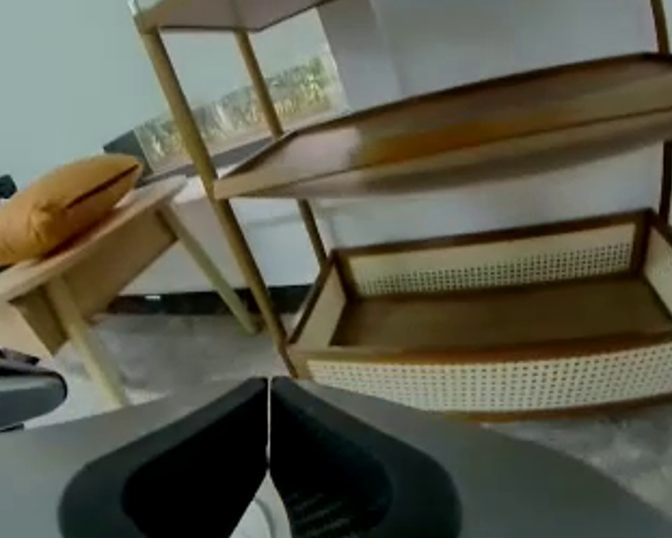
How much is the distance from the surface at [498, 27] to the surface at [316, 119]? Answer in a sentence.
As the crow flies, the surface at [498, 27] to the surface at [316, 119] is 0.511 m.
is the surface at [539, 221] closer than 1 m to the camera
Yep.
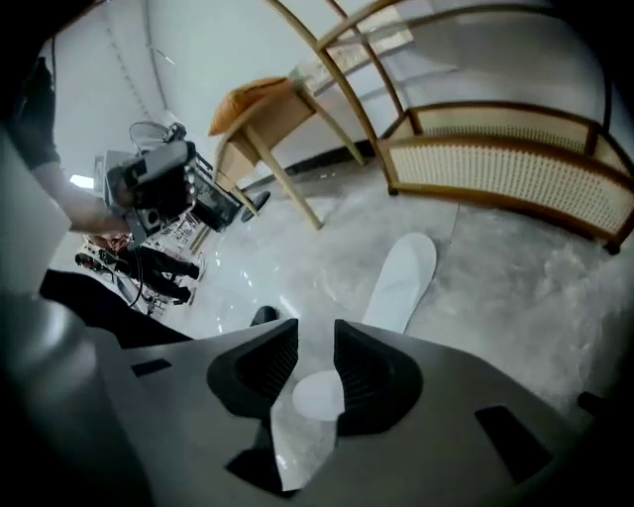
How much is the distance from the surface at [332, 320] to the surface at [260, 152]? Answer in a sentence.
As the crow flies, the surface at [332, 320] to the surface at [260, 152] is 0.523 m.
is the surface at [260, 152] closer than 0.2 m to the camera
Nope.
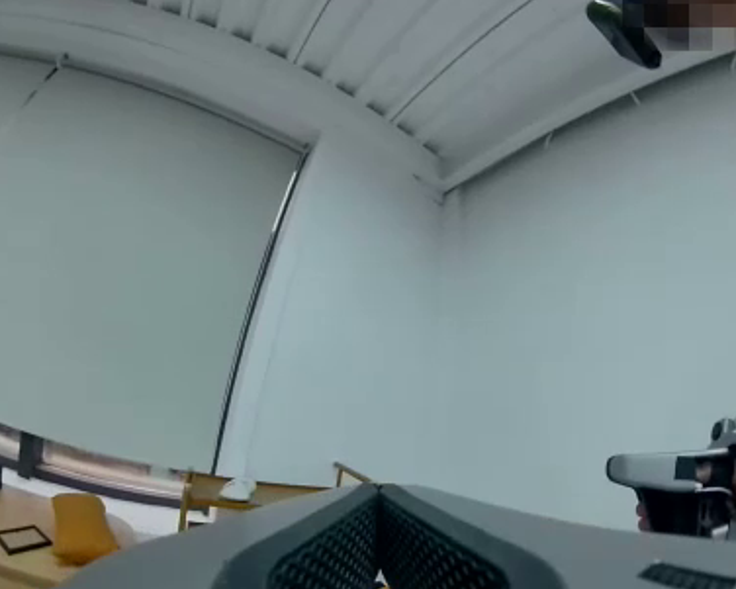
How much is the distance from the surface at [153, 331] to the surface at [290, 147]? Answer in a sentence.
As the crow flies, the surface at [153, 331] to the surface at [290, 147] is 1.357 m.
is the surface at [153, 331] closer than 0.6 m to the camera
Nope.
